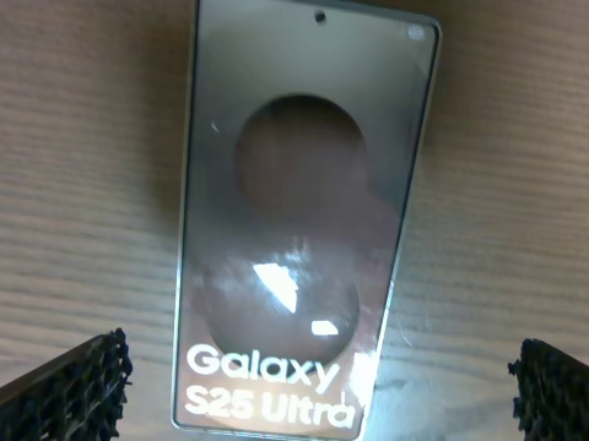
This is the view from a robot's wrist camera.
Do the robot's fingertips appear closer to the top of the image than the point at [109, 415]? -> yes
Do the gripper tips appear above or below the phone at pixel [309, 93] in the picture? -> below
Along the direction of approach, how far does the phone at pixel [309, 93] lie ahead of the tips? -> 0.063 m
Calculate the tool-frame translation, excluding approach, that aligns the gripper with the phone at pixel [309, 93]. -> 0.006 m to the left / 0.052 m up
